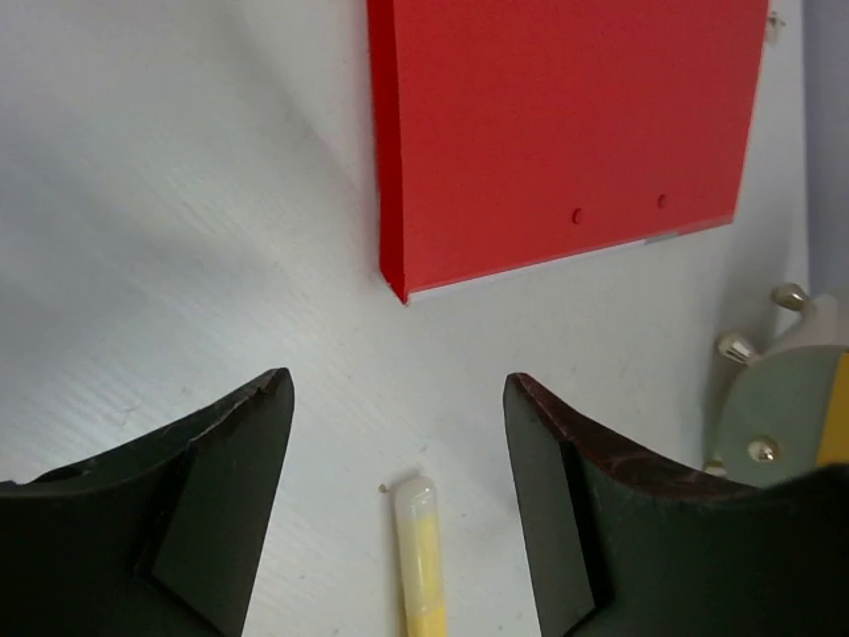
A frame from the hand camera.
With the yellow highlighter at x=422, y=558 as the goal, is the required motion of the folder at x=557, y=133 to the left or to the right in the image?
left
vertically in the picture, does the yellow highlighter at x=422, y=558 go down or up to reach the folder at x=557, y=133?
up
